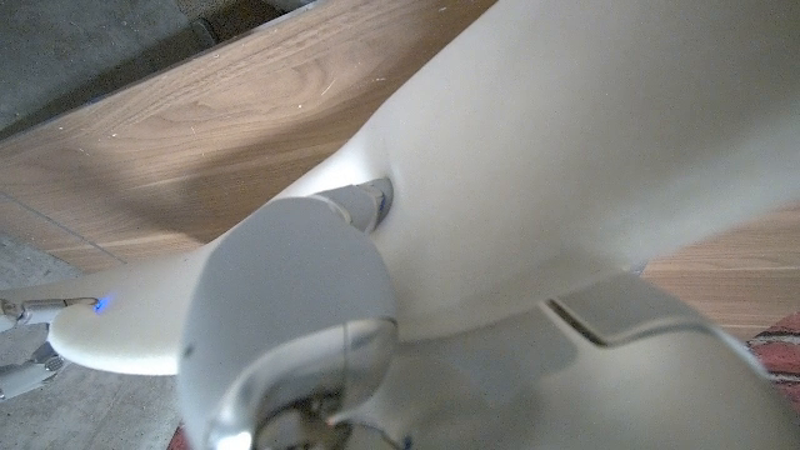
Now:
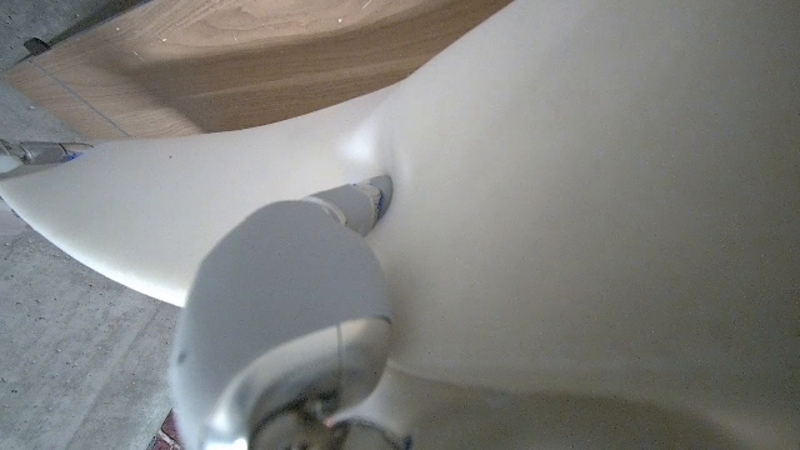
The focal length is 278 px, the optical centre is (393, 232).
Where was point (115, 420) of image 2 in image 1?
out of view
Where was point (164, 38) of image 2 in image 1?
[114, 133]
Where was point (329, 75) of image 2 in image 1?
[292, 155]
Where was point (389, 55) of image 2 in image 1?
[351, 133]
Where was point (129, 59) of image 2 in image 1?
[73, 155]
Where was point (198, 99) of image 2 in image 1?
[151, 188]
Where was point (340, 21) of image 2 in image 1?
[300, 107]
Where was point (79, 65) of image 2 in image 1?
[12, 166]
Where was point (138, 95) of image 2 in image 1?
[82, 190]
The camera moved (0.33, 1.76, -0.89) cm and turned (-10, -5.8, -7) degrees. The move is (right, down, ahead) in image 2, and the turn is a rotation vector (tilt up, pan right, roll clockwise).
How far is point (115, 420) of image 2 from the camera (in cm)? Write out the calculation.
Same point in image 1: out of view, so can't triangulate
Depth ≈ 85.9 cm
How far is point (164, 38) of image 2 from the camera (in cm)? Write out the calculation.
Same point in image 1: (114, 133)
Lens distortion: small, but non-square pixels can throw off triangulation
Depth ≈ 37.1 cm
